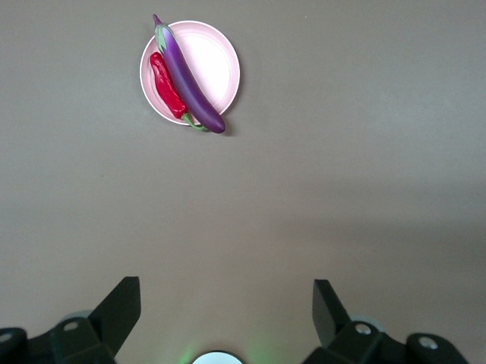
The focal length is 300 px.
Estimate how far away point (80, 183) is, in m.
0.642
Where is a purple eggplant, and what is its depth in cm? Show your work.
Pixel: (187, 89)
Edges: (154, 27), (215, 132)
Apparent span = √((215 − 154)² + (132 − 27)²) = 121 px
Actual span ≈ 22.2 cm
Distance from the camera = focal length × actual span / apparent span = 300 × 22.2 / 121 = 55.0 cm
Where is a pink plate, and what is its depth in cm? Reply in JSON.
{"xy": [209, 54], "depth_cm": 58.5}
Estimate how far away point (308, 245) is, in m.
0.649
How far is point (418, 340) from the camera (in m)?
0.098
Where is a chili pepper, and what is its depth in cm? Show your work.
Pixel: (164, 85)
Edges: (150, 57), (190, 125)
Apparent span = √((190 − 150)² + (125 − 57)²) = 79 px
Actual span ≈ 15.3 cm
Distance from the camera = focal length × actual span / apparent span = 300 × 15.3 / 79 = 58.1 cm
